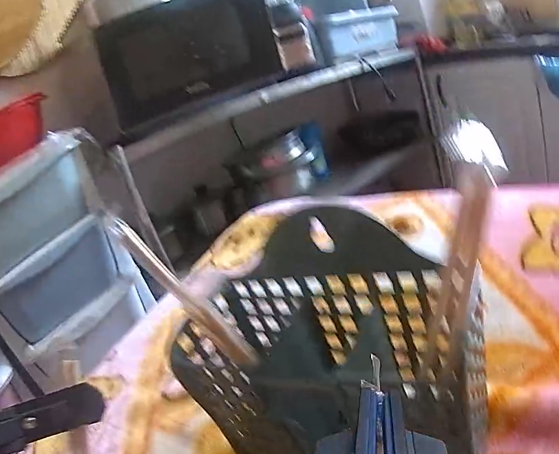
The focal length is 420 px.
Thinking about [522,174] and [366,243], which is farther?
[522,174]

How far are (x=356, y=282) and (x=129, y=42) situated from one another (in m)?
0.81

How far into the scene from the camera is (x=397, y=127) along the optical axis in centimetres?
143.6

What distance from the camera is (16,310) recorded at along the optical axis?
0.76 metres

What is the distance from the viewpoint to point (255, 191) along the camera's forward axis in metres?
1.15

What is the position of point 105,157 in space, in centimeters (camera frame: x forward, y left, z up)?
(87.8, 39.0, 16.2)

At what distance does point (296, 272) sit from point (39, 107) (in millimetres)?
848

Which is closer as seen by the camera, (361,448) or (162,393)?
(361,448)

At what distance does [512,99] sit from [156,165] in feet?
3.96

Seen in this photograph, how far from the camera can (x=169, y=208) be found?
130.1 cm

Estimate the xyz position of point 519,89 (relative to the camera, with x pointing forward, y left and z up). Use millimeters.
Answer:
(1252, -793, 516)

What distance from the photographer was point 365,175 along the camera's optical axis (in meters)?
1.31

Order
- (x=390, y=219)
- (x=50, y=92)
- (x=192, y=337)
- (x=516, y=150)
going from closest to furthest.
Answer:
(x=192, y=337) → (x=390, y=219) → (x=50, y=92) → (x=516, y=150)

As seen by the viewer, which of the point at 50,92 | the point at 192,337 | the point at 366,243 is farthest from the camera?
the point at 50,92

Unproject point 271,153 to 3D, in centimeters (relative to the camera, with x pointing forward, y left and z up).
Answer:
(109.9, 2.5, 19.3)

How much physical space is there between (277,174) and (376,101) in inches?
33.28

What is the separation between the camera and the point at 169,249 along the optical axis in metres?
1.16

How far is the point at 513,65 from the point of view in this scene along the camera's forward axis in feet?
4.04

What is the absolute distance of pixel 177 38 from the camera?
853mm

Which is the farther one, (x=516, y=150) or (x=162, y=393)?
(x=516, y=150)

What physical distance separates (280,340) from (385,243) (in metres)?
0.08

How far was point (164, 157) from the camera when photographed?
1291 millimetres

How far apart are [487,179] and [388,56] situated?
140.0cm
